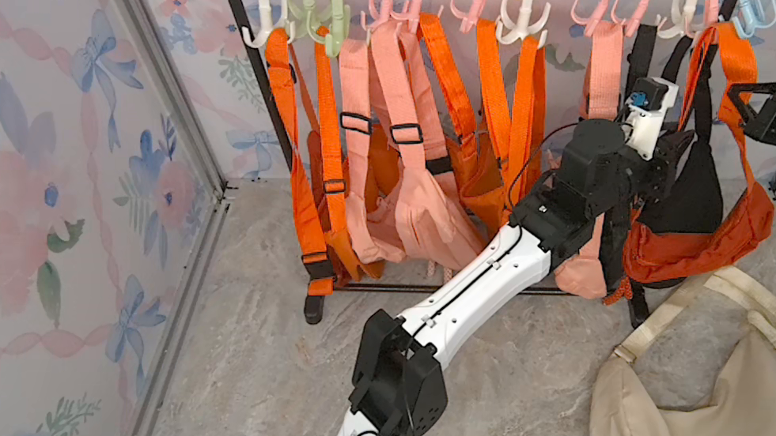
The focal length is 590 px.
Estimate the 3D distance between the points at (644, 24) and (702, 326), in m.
0.540
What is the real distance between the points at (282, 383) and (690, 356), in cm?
67.5
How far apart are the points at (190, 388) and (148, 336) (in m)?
0.157
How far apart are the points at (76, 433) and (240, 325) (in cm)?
28.0
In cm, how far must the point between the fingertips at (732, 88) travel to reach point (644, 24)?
13.9
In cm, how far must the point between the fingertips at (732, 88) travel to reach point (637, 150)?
15.9
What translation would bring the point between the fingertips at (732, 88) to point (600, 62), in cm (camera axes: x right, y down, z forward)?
-16.7, -3.5, 0.3
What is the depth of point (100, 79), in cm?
88.8
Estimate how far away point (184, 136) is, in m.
1.123
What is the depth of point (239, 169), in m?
1.254
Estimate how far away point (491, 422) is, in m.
0.914
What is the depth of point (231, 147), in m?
1.200
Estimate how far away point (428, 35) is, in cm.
76.6
